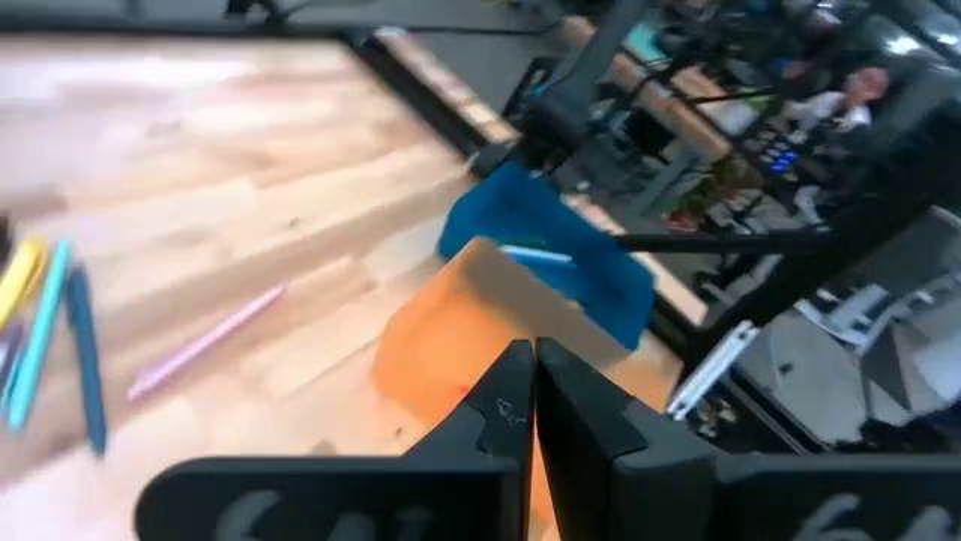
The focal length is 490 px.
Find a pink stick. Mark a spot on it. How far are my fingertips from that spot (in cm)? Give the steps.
Where the fingertips would meet: pixel (530, 360), depth ≈ 11.0 cm
Pink stick: pixel (161, 370), depth ≈ 33.3 cm
Forward = object depth - fingertip depth = 33.3 - 11.0 = 22.3 cm
Right of the fingertips ≈ -23.4 cm
Down from the fingertips ≈ 4.7 cm
Distance = √(forward² + right² + down²) = √(22.3² + (-23.4)² + 4.7²) = 32.7 cm
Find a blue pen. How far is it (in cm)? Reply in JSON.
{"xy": [38, 343], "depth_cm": 30.6}
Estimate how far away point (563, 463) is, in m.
0.079
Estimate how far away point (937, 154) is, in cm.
45.5
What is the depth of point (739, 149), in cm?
177.4
